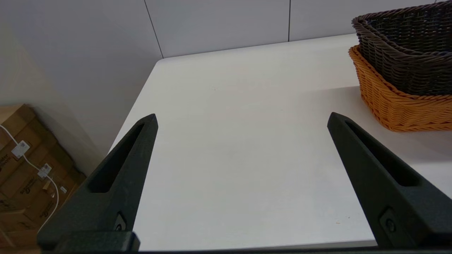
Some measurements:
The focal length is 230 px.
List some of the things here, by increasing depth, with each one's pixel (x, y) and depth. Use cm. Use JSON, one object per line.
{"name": "orange wicker basket", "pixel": [397, 110], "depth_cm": 33.5}
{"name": "dark brown wicker basket", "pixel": [411, 47], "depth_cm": 44.5}
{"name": "brown cardboard box", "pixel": [14, 118], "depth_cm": 82.4}
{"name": "brown cardboard box", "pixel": [24, 183], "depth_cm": 85.2}
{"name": "brown cardboard box", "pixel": [34, 133], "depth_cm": 89.8}
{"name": "brown cardboard box", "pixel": [27, 237], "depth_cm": 94.8}
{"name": "brown cardboard box", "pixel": [60, 162], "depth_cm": 102.8}
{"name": "brown cardboard box", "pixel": [65, 186], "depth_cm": 105.1}
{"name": "brown cardboard box", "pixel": [75, 175], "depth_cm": 111.7}

